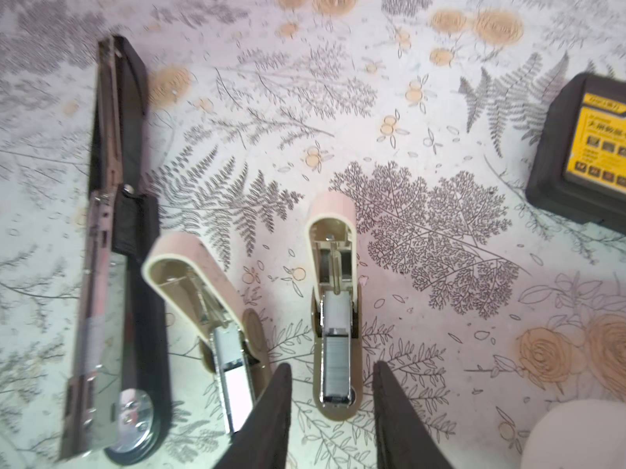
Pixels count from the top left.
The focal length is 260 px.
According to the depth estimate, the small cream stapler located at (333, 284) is 5.5 inches from the camera.
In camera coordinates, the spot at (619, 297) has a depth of 5.5 inches.
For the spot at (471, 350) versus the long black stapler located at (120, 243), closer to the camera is the spot at (471, 350).
